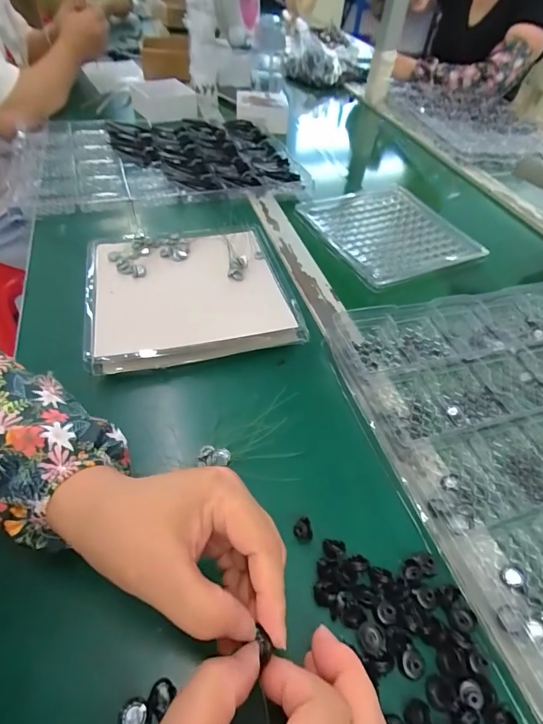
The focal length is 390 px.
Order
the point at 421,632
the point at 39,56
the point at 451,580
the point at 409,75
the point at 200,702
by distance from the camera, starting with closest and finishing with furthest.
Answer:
the point at 200,702
the point at 421,632
the point at 451,580
the point at 39,56
the point at 409,75

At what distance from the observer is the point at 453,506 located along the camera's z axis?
292mm

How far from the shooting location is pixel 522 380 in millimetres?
394

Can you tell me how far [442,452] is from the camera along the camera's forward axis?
0.317 metres

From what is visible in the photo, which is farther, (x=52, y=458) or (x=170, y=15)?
(x=170, y=15)

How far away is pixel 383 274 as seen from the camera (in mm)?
522

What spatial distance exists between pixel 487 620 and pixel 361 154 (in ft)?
3.949

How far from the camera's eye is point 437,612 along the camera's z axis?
10.03 inches

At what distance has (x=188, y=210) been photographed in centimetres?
57.6

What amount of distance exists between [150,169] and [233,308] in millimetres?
381

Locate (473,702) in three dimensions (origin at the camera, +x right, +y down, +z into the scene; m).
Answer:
(0.113, 0.191, 0.220)

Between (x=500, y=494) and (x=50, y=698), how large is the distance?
1.050 feet

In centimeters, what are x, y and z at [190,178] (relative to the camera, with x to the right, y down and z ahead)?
(-13.2, -29.9, 63.9)

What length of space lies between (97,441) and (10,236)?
3.044ft

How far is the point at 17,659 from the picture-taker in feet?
0.756

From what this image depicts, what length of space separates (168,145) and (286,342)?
0.520 metres

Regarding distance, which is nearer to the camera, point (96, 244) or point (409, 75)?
point (96, 244)

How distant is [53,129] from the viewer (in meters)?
0.749

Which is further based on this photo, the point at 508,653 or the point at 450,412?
the point at 450,412

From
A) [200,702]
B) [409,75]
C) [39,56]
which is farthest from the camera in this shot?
[409,75]

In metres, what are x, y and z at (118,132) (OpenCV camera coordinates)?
(-0.286, -0.431, 0.736)

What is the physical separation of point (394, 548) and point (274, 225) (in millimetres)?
442

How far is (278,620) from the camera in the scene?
17.7 centimetres
